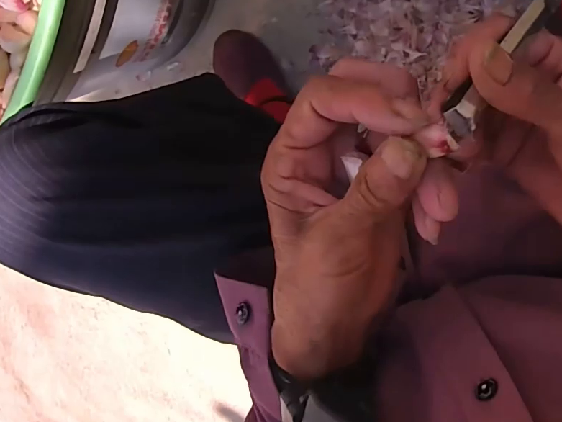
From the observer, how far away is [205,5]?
603mm

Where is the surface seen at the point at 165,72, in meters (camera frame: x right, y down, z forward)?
(-0.199, -0.223, 0.689)

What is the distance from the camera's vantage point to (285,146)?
186 mm

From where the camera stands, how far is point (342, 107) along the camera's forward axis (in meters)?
0.163

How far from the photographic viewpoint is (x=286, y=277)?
7.97 inches

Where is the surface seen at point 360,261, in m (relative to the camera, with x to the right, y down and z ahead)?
(0.033, 0.021, 0.179)

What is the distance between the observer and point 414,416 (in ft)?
0.672

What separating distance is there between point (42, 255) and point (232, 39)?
1.547 ft

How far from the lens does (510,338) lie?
0.625 ft

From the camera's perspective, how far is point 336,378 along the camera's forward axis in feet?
0.760

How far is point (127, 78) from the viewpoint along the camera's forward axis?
691 millimetres

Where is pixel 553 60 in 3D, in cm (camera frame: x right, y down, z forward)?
(11.6, -7.0, 16.0)

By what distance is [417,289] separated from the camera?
0.904 ft
